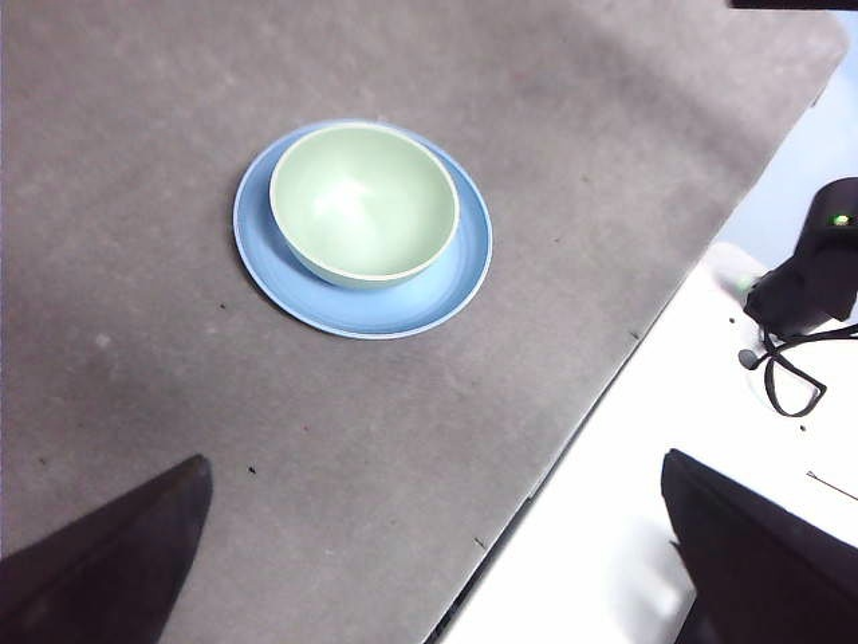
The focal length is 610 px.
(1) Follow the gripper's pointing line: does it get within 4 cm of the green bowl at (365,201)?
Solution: nope
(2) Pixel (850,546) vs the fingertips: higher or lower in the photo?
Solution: lower
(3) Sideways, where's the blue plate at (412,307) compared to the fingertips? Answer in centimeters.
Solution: 2.2 to the left
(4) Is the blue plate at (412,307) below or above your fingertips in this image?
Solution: above
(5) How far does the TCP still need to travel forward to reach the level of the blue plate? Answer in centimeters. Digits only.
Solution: 33.7
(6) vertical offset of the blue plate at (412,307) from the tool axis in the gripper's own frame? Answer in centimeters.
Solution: 8.2 down
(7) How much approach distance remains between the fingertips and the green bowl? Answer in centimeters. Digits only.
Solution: 39.5
